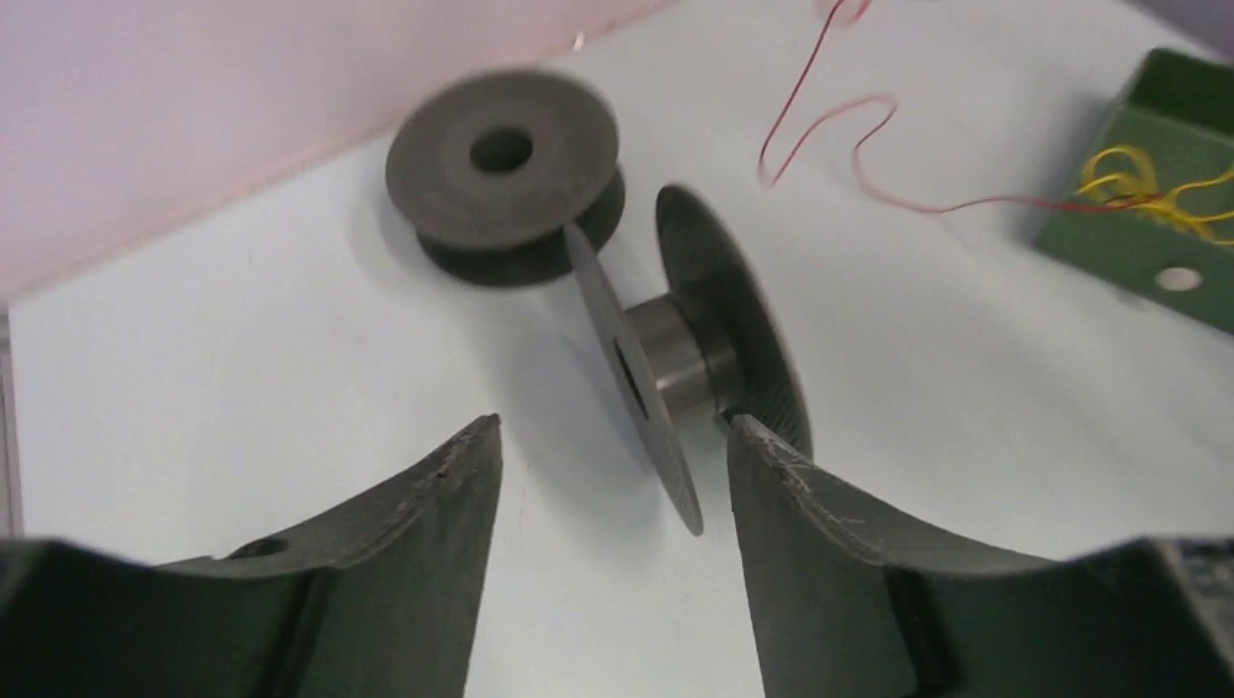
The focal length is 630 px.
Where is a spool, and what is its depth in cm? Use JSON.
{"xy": [502, 170], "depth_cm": 54.8}
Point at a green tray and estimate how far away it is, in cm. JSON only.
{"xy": [1172, 115], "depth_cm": 54.8}
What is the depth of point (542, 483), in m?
0.460
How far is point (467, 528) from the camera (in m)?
0.113
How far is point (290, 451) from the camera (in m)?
0.490
